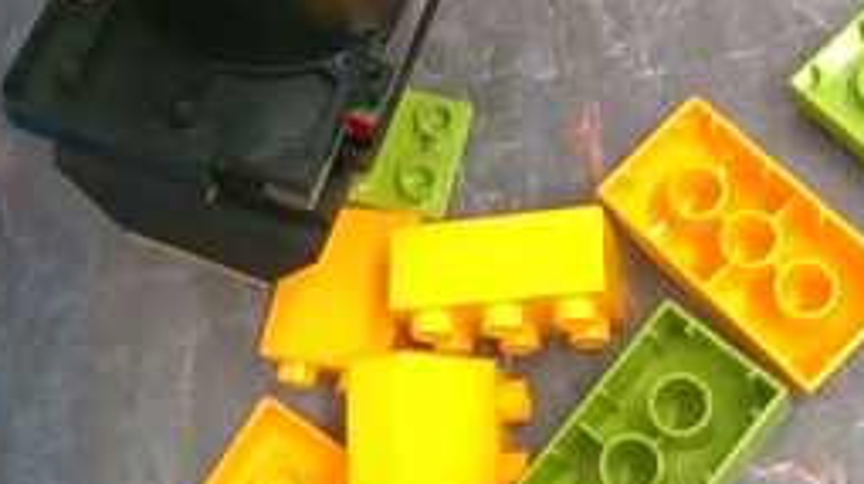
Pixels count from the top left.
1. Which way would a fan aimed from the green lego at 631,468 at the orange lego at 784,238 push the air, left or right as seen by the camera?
right
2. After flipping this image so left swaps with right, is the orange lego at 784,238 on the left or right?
left
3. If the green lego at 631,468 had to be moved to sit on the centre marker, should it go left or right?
left
